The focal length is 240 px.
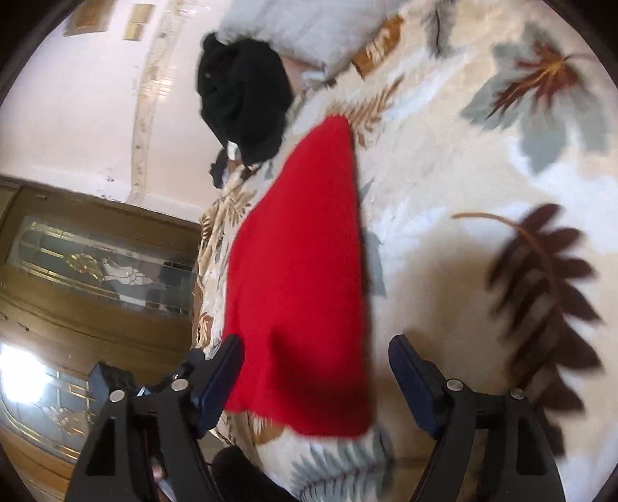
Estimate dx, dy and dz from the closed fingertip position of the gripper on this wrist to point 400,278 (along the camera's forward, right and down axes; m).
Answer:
(0.009, 0.053, -0.033)

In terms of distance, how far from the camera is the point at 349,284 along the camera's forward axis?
0.15m

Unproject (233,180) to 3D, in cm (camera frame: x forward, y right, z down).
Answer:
(56.8, -20.9, -24.0)

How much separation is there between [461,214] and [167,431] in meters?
0.16

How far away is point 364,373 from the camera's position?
137mm

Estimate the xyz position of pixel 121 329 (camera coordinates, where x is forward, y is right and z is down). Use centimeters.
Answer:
(83.2, -90.9, 27.2)

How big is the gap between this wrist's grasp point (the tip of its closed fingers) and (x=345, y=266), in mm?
54

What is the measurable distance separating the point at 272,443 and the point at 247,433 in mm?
74

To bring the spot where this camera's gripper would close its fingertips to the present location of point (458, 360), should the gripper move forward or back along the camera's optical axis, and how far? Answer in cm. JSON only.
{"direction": "back", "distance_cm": 3.7}

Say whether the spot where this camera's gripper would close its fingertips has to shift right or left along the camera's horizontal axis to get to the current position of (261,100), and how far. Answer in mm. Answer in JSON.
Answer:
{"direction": "left", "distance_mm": 114}

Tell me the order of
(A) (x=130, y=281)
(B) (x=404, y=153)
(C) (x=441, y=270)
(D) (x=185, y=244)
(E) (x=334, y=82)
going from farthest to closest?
(D) (x=185, y=244)
(A) (x=130, y=281)
(E) (x=334, y=82)
(B) (x=404, y=153)
(C) (x=441, y=270)

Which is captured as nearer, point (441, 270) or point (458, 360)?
point (458, 360)

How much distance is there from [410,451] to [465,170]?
0.16 m

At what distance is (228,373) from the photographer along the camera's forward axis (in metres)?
0.09

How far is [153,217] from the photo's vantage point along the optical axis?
3.624 feet

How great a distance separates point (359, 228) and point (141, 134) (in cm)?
116.2

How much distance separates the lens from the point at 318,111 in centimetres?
32.4

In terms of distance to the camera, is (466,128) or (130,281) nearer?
(466,128)

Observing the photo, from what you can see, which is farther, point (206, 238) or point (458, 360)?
point (206, 238)

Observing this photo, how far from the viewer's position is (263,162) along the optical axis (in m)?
0.49

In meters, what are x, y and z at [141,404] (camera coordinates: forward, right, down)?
(0.061, -0.064, 0.049)

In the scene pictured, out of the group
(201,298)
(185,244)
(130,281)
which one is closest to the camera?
(201,298)

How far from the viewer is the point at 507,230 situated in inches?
3.33

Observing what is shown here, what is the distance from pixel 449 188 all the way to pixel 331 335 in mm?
117

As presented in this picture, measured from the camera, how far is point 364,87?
0.739ft

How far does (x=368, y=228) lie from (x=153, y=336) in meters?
1.18

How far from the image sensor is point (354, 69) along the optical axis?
24.7 cm
